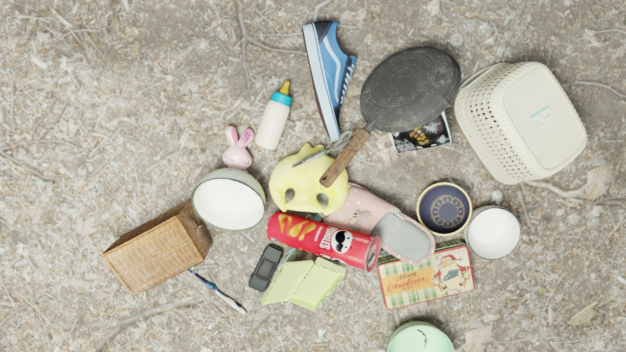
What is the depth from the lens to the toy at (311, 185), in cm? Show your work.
Edges: (268, 183), (348, 183)
Real size parallel to the image plane ≈ 16.8 cm
Apparent size = 348 - 268 = 80 px
Focal length ≈ 450 px
Distance = focal length · real size / apparent size = 450 · 16.8 / 80 = 94.5 cm
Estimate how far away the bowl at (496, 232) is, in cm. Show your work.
Edges: (463, 231), (521, 231)
Real size parallel to the image plane ≈ 12.4 cm
Apparent size = 521 - 463 = 58 px
Distance = focal length · real size / apparent size = 450 · 12.4 / 58 = 96.2 cm
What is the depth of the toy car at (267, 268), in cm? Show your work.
Edges: (276, 244), (254, 289)
Real size parallel to the image plane ≈ 11.1 cm
Apparent size = √((276 - 254)² + (289 - 244)²) = 50 px
Distance = focal length · real size / apparent size = 450 · 11.1 / 50 = 99.9 cm
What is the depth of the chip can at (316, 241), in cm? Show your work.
Edges: (267, 225), (378, 255)
Real size parallel to the image plane ≈ 23.7 cm
Apparent size = √((378 - 267)² + (255 - 225)²) = 115 px
Distance = focal length · real size / apparent size = 450 · 23.7 / 115 = 92.7 cm
